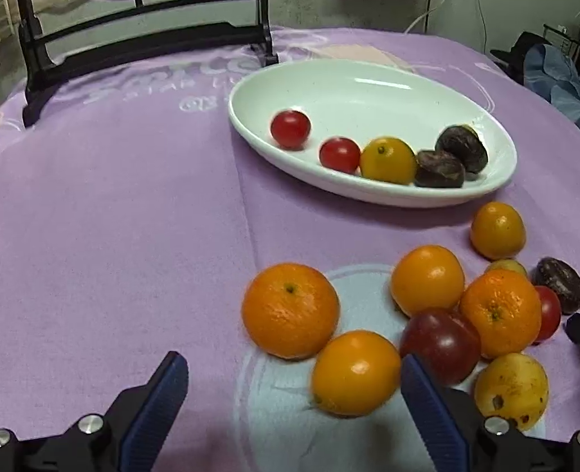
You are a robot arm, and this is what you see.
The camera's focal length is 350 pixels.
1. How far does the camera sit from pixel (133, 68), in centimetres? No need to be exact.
About 44 centimetres.
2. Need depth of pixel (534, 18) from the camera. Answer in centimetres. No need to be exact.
About 95 centimetres.
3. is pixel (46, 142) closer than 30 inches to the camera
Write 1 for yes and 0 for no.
1
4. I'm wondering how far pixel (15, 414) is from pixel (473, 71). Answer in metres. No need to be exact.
About 0.65 metres.
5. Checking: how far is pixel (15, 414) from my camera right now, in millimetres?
About 119 millimetres.
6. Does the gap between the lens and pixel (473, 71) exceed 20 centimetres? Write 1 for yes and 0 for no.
1
